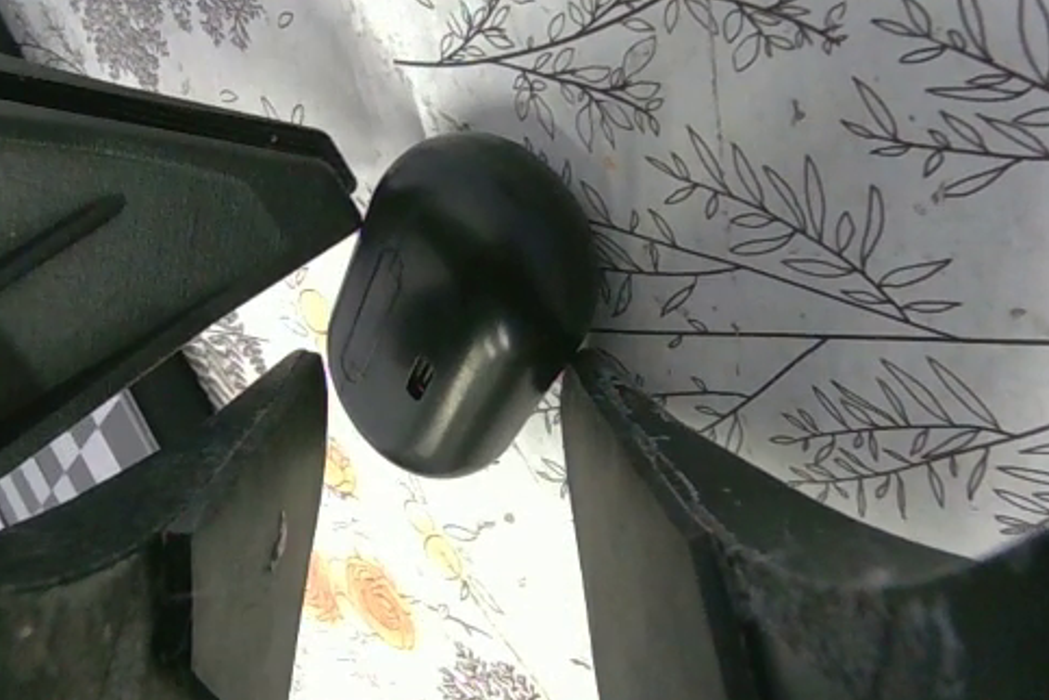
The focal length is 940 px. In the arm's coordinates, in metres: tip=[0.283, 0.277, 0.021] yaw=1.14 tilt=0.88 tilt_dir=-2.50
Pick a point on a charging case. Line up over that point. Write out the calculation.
Charging case: at (465, 298)
Going straight down, the gripper lands at: (444, 371)
Error right in the picture ≈ 0.011 m
Error up in the picture ≈ 0.021 m
Picture right, in the arm's axes = (cos(yaw), sin(yaw)) = (cos(1.14), sin(1.14)) = (0.418, 0.909)
Picture up, in the arm's axes = (-sin(yaw), cos(yaw)) = (-0.909, 0.418)
Move = error right × picture right + error up × picture up = 0.011 × (0.418, 0.909) + 0.021 × (-0.909, 0.418) = (-0.014, 0.019) m
New position = tip + move = (0.283, 0.277) + (-0.014, 0.019) = (0.269, 0.296) m
Length of the move = √((-0.014)² + 0.019²) = 0.024 m
Lined up already (within 0.02 m)? 0.024 ≥ 0.02, so no
